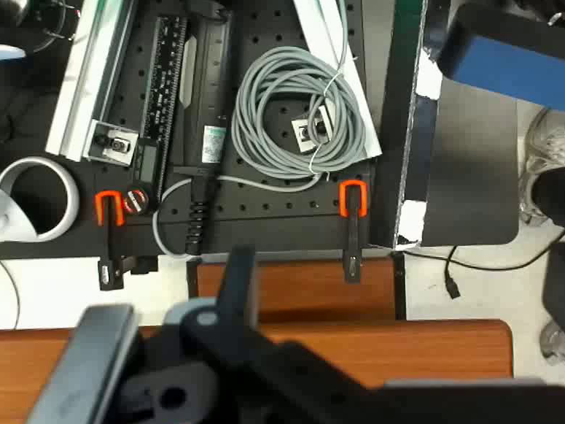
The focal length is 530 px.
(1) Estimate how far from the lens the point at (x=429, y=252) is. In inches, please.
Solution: roughly 52.0 inches
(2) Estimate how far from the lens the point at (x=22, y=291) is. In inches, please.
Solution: roughly 58.8 inches
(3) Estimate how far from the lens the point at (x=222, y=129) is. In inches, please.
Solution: roughly 22.0 inches
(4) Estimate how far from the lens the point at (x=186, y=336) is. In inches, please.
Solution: roughly 4.4 inches
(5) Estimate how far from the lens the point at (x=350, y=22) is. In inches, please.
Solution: roughly 21.7 inches
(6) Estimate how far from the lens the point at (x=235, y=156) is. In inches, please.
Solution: roughly 22.5 inches
